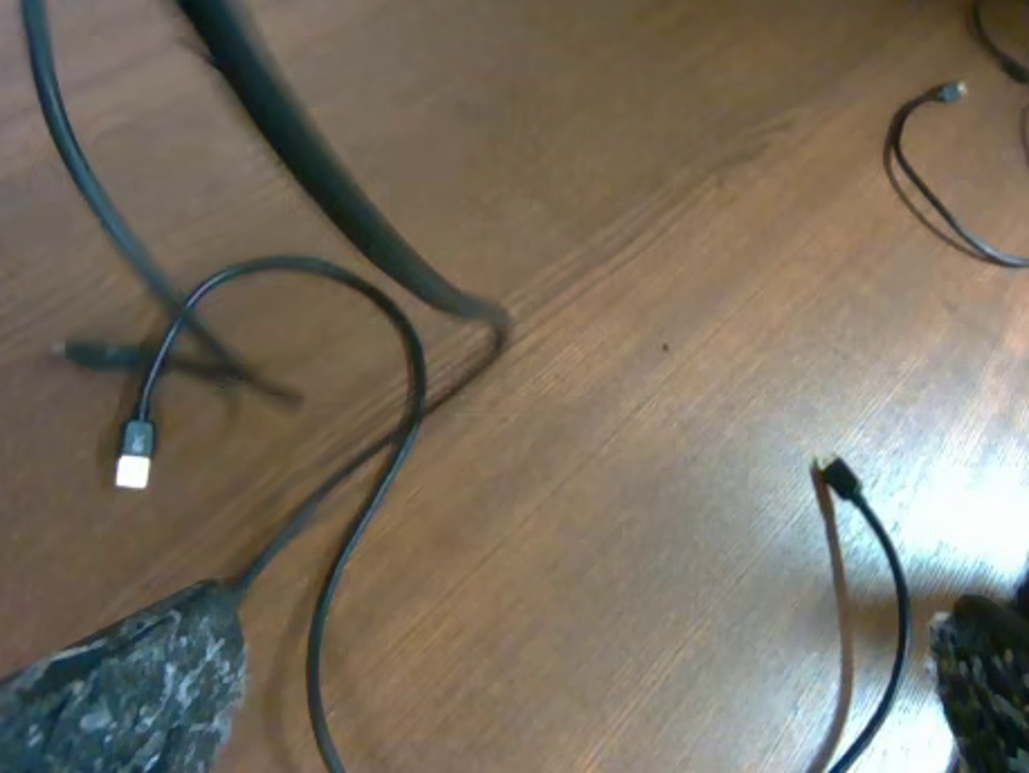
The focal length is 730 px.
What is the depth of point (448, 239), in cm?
44.7
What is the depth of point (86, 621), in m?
0.31
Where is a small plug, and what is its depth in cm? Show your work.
Pixel: (138, 439)
Opposite edges: (130, 488), (140, 422)
Size in the image = √((140 − 130)² + (488 − 422)²) = 67 px
True size ≈ 3.2 cm
Depth = focal length × true size / size in the image = 730 × 3.2 / 67 = 34.9 cm
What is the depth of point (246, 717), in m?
0.31
